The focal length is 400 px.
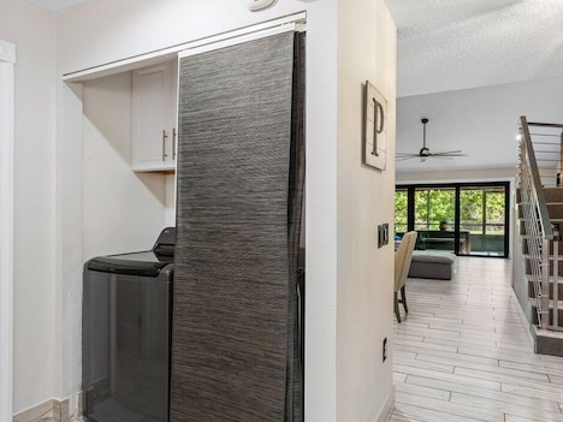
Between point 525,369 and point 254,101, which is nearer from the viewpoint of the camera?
point 254,101

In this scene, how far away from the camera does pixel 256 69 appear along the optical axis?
163cm

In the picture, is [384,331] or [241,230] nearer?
[241,230]

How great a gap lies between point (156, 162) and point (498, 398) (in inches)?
105

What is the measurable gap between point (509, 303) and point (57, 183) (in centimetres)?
535

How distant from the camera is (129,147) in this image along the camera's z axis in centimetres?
266

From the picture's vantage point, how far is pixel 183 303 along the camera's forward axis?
1794 mm

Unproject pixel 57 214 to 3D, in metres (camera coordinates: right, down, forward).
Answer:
(-1.29, 0.02, 2.35)

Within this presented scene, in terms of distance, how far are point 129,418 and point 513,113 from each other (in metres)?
8.05

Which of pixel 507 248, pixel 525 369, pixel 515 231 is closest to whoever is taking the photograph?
pixel 525 369

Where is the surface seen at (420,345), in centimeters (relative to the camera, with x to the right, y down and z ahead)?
(125, 121, 354)

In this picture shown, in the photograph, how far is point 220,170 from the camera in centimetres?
170

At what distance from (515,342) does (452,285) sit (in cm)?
292

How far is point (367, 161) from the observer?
6.04 ft

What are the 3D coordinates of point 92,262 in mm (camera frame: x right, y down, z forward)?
(-1096, 302, 2352)

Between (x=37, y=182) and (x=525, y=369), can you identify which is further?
(x=525, y=369)

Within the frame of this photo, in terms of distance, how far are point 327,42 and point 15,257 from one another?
6.30ft

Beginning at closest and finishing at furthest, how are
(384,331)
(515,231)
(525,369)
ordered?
(384,331), (525,369), (515,231)

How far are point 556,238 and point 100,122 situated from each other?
3.55 m

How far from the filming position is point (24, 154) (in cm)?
222

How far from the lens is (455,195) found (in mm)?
11166

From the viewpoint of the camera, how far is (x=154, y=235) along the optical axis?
9.14 feet

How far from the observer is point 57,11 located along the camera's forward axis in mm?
2350
